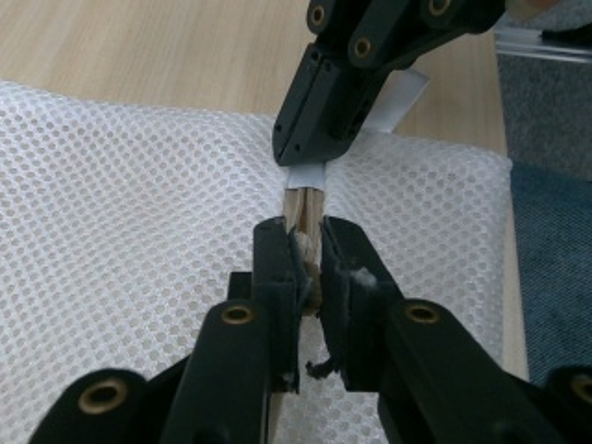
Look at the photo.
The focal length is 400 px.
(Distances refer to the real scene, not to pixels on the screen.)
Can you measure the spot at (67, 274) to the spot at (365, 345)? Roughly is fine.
Around 10 centimetres.
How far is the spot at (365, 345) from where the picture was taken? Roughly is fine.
Around 8 centimetres.
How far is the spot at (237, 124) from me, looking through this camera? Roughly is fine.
Around 15 centimetres.
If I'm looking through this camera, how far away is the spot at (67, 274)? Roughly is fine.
Around 13 centimetres.
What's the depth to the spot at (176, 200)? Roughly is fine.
Around 14 centimetres.
